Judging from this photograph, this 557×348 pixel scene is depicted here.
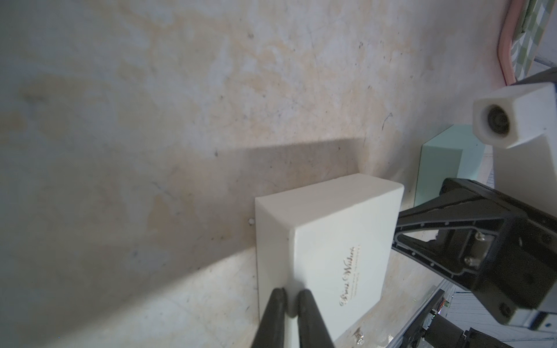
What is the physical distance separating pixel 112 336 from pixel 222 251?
5.1 cm

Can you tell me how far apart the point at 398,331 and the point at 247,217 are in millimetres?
426

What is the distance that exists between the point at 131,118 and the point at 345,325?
146mm

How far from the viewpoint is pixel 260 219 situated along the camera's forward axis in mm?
100

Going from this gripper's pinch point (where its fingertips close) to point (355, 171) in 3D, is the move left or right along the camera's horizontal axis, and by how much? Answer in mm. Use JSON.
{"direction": "right", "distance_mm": 54}

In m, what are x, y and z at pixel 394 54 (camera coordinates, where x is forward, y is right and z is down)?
(0.142, 0.080, -0.089)

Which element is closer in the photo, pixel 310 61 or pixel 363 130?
pixel 310 61

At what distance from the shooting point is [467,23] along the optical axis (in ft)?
0.659

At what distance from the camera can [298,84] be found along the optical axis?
10.0 centimetres

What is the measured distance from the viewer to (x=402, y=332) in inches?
14.68

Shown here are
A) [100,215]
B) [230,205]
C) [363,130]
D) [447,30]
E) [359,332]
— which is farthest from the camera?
[359,332]

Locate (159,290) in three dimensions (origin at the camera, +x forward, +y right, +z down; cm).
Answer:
(8.6, -5.6, 4.4)

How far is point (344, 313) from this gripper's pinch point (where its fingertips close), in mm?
45

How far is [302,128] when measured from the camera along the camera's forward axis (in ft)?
0.358

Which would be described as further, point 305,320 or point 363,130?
point 363,130

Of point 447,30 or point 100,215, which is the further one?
point 447,30

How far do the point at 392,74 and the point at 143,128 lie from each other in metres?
0.164

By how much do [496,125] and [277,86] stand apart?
5.84 inches

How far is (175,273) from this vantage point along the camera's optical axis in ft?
0.289

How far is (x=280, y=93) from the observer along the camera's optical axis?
0.315 feet

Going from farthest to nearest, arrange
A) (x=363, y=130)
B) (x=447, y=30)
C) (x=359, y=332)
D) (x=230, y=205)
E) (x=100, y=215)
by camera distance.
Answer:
1. (x=359, y=332)
2. (x=447, y=30)
3. (x=363, y=130)
4. (x=230, y=205)
5. (x=100, y=215)

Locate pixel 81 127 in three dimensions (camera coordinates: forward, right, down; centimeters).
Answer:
(5.9, -6.2, -1.6)

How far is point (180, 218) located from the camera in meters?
0.083

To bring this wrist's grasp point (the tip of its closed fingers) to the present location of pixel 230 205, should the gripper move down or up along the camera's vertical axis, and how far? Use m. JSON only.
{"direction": "up", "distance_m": 0.041}

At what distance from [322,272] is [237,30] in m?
0.104

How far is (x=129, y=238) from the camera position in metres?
0.074

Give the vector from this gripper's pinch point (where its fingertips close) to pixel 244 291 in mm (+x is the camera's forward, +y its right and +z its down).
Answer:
(20, -24, 9)
